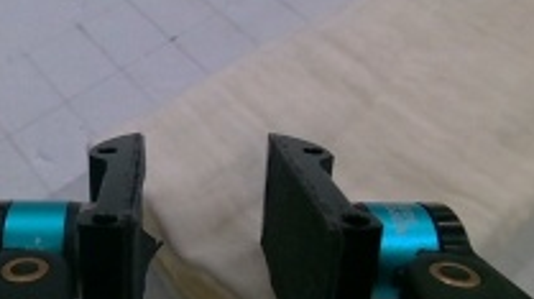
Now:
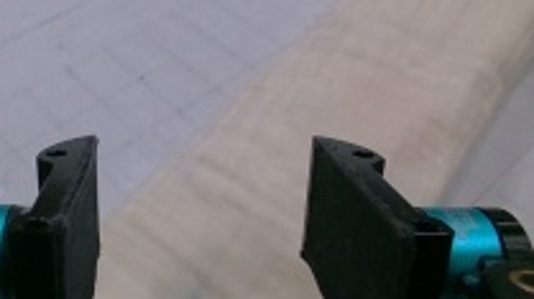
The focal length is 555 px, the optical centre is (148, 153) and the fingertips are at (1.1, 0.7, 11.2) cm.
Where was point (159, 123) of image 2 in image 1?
[196, 101]
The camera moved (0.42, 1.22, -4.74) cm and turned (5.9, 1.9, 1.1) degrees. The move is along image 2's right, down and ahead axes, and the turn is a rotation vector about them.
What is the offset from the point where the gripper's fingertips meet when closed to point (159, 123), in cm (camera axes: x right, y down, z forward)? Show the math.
In image 1: (196, 101)
Lens distortion: small
With the camera's turn undone = (196, 101) rotated by (-5.9, -1.9, -1.1) degrees = (177, 158)
Disparity in y = 158 - 123 = 35 px
Pixels from centre = 158 - 153 = 5 px
Depth = (focal length * move down - pixels from centre * move ahead) / disparity = (555 * 1.22 - 5 * (-4.74)) / 35 = (677.1 - (-23.7)) / 35 = 700.8 / 35 = 20.0 cm
Right of the camera = (x - centre x) * depth / focal length = (159 - 148) * 20.0 / 555 = 0.4 cm
Down from the camera = (y - centre y) * depth / focal length = (123 - 153) * 20.0 / 555 = -1.1 cm
Offset = (right, down, depth) - fingertips = (0.4, -1.1, 20.0) - (1.1, 0.7, 11.2) = (-0.7, -1.8, 8.8) cm
Would the fingertips close on that exact spot? no
